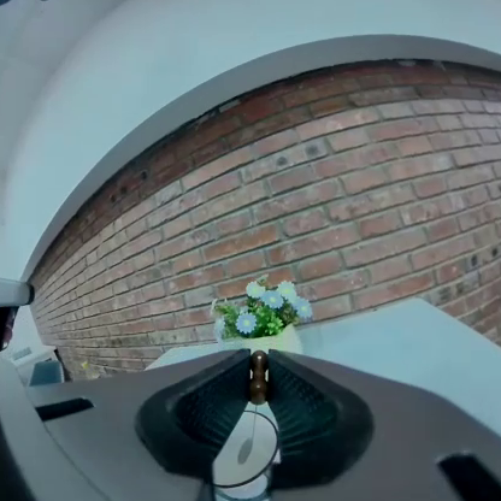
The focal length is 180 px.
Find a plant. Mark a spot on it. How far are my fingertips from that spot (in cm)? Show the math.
Where the fingertips would meet: at (245, 349), depth ≈ 10.7 cm
Plant: at (271, 308), depth ≈ 30.0 cm
Forward = object depth - fingertip depth = 30.0 - 10.7 = 19.3 cm
Right of the fingertips ≈ 3.2 cm
Down from the fingertips ≈ 2.2 cm
Total distance = √(forward² + right² + down²) = √(19.3² + 3.2² + 2.2²) = 19.7 cm
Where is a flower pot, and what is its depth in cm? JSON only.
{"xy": [287, 341], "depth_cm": 32.6}
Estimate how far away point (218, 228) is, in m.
0.501
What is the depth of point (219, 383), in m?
0.072
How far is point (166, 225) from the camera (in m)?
0.545
